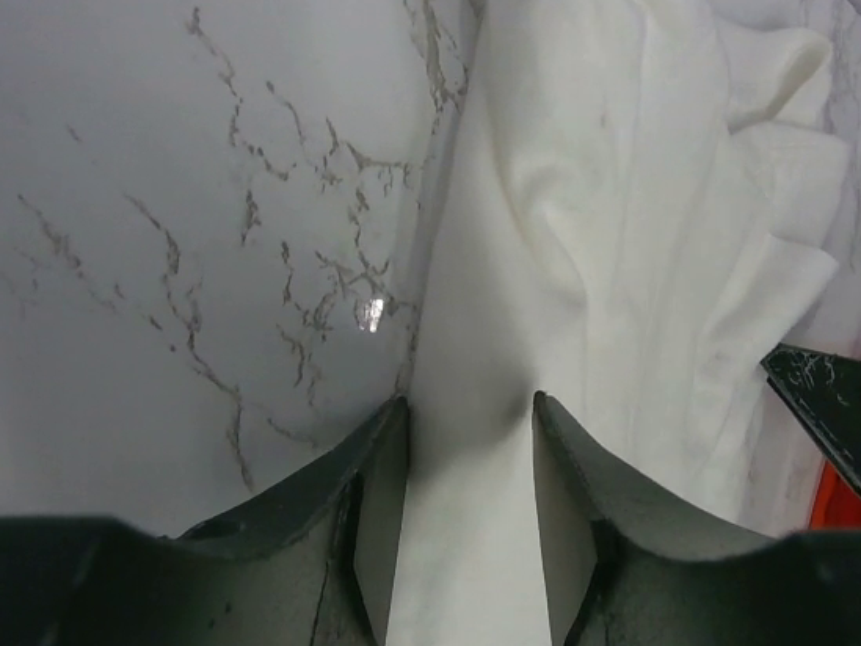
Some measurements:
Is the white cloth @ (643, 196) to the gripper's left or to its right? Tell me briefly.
From what I can see, right.

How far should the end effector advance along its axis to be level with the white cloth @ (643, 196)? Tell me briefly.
68 millimeters forward.

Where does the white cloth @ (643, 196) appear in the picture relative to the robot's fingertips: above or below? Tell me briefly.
The white cloth @ (643, 196) appears above the robot's fingertips in the picture.

